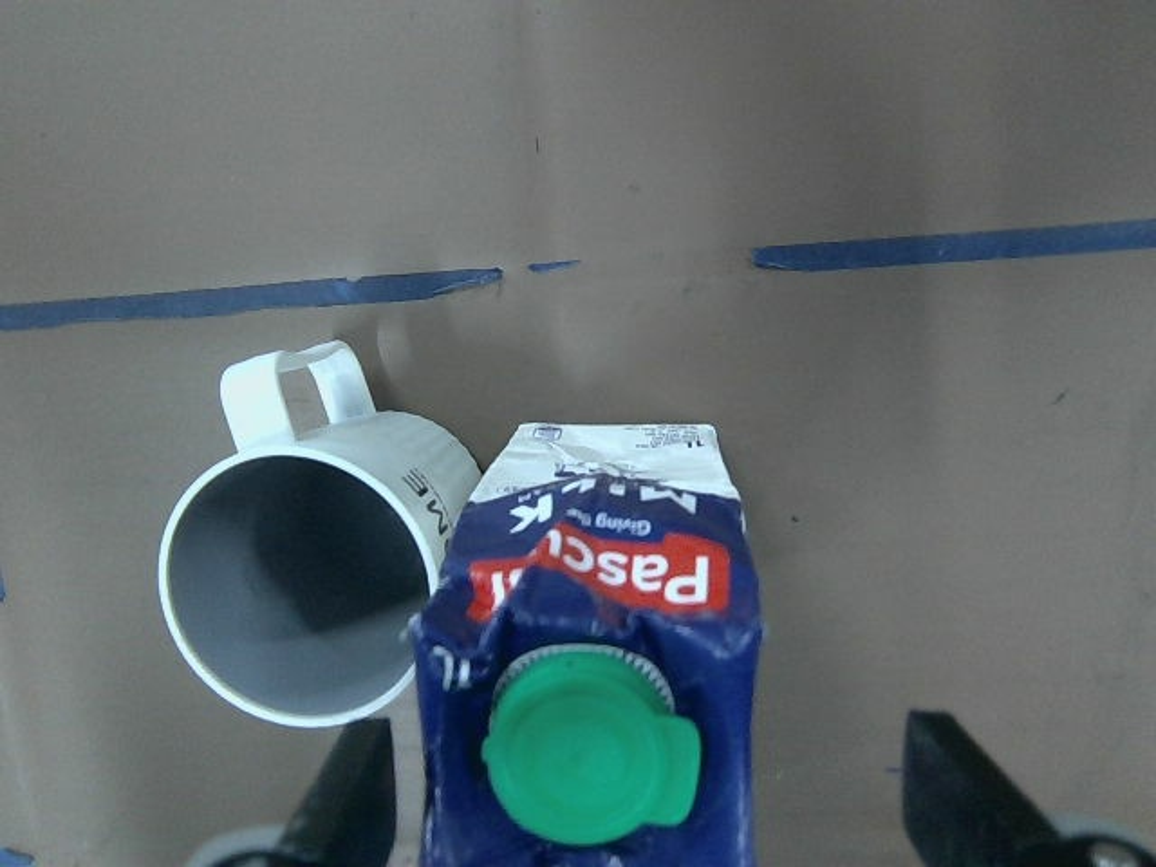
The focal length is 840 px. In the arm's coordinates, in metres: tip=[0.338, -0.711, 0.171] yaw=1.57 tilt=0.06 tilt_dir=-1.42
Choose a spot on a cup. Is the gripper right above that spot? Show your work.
Cup: at (302, 550)
Where the gripper would land: (644, 738)
Error right in the image ≈ -0.123 m
Error up in the image ≈ 0.002 m
Image right, in the arm's axes = (cos(yaw), sin(yaw)) = (cos(1.57), sin(1.57)) = (0.001, 1.000)
Image up, in the arm's axes = (-sin(yaw), cos(yaw)) = (-1.000, 0.001)
Move = error right × image right + error up × image up = -0.123 × (0.001, 1.000) + 0.002 × (-1.000, 0.001) = (-0.002, -0.123) m
New position = tip + move = (0.338, -0.711) + (-0.002, -0.123) = (0.336, -0.834) m
Distance to move = √((-0.002)² + (-0.123)²) = 0.123 m
Lined up (within 0.02 m)? 0.123 ≥ 0.02, so no
